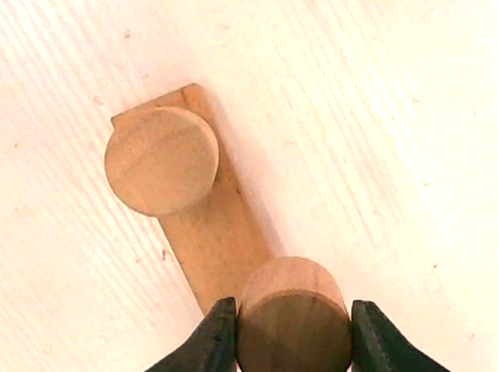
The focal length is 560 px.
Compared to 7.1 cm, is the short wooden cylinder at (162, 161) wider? no
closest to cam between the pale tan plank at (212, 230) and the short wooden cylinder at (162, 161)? short wooden cylinder
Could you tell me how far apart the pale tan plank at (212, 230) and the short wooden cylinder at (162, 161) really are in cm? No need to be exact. 4
